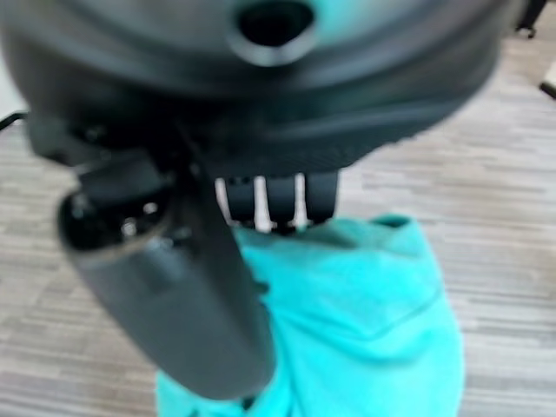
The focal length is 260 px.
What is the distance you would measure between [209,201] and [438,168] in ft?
3.68

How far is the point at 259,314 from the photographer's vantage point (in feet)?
0.28

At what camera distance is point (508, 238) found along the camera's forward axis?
78.3 cm

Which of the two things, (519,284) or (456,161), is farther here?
(456,161)

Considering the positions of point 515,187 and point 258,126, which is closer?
point 258,126

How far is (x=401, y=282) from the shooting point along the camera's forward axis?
105 mm

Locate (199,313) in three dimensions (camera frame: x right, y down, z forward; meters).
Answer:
(-0.019, 0.023, 0.063)

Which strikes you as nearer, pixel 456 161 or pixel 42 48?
pixel 42 48

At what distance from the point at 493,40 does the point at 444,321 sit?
0.323 ft

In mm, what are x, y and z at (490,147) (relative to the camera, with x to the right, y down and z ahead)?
(854, -282, 1048)

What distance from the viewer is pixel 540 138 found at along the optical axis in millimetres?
1066

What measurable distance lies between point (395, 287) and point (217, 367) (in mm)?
73

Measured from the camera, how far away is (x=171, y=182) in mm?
60

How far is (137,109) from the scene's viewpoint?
5.2cm

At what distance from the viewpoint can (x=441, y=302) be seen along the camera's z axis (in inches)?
4.22

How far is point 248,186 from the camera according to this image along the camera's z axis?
4.38 inches

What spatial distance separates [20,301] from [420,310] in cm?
98.0

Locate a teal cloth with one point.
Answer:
[356,321]
